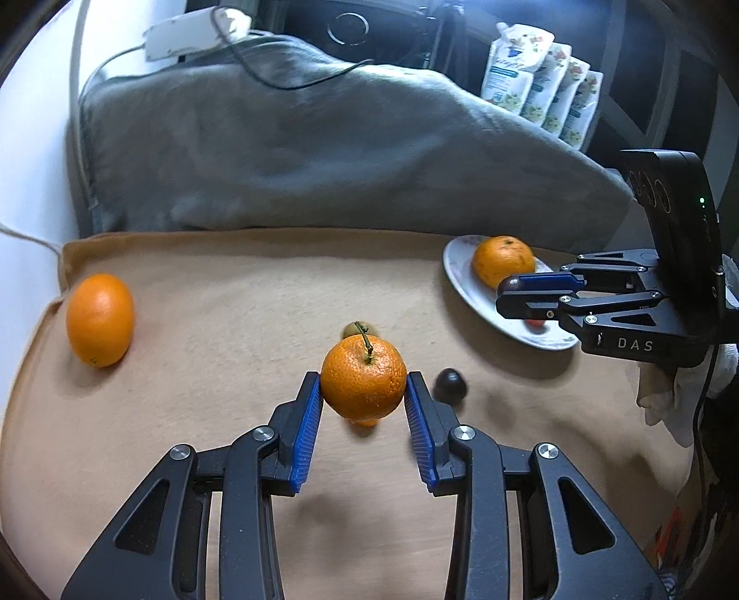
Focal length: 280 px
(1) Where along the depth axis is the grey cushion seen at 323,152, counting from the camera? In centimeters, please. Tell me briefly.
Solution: It's 22.9 cm away.
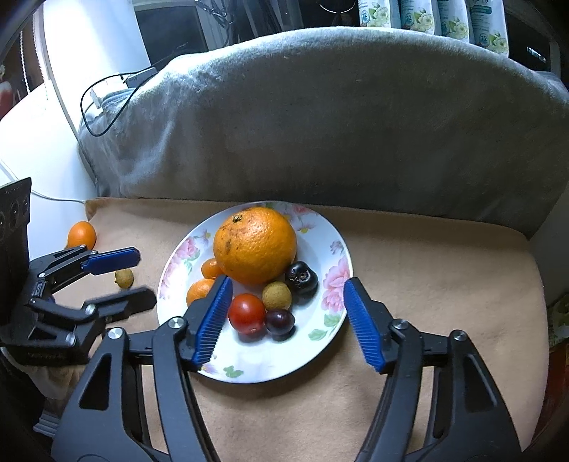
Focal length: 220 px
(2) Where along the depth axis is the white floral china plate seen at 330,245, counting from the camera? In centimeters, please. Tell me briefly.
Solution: It's 18.4 cm away.
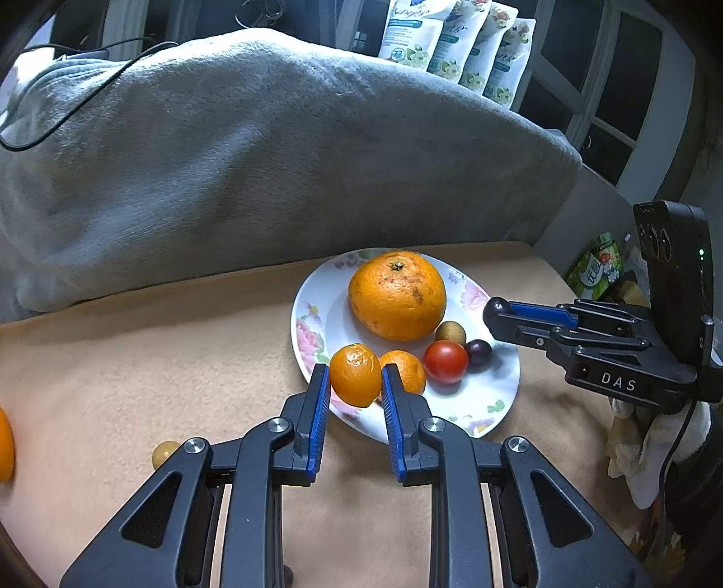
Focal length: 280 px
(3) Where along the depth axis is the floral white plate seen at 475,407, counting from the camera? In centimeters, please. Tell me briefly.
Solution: It's 17.0 cm away.
